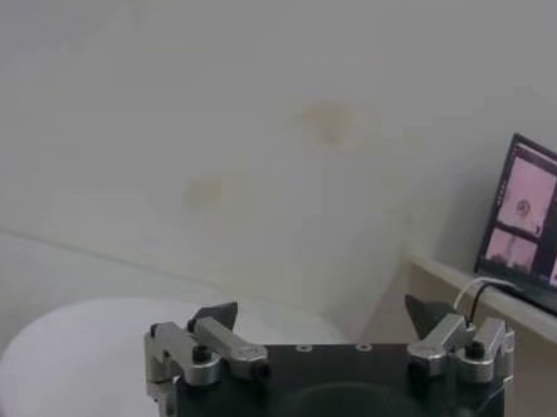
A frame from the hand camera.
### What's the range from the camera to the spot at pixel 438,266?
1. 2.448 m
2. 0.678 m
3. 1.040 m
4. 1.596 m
2

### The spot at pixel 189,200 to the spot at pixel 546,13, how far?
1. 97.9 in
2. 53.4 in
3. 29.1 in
3

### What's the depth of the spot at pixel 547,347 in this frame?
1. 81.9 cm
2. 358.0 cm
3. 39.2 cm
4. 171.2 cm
1

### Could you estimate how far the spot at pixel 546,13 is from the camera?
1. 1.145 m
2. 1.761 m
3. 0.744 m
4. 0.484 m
3

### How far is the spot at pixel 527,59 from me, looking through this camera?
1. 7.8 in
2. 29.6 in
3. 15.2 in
2

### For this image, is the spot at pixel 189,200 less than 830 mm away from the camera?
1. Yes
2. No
1

